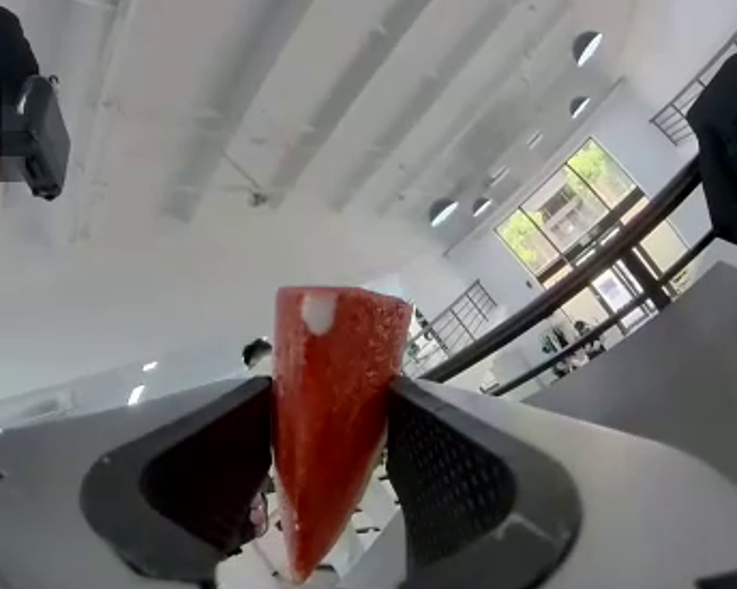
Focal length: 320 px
Relative to the camera, point (618, 116) sits at a depth of 405cm.
The z-distance from the camera to point (450, 144) is 390cm.
Point (337, 121) lies at roughly 243cm from the camera.
The camera sees point (581, 247) at a depth of 494cm.
In camera coordinates, point (193, 223) has a depth of 247cm.
Measured from the camera, point (356, 101) is 244cm away.
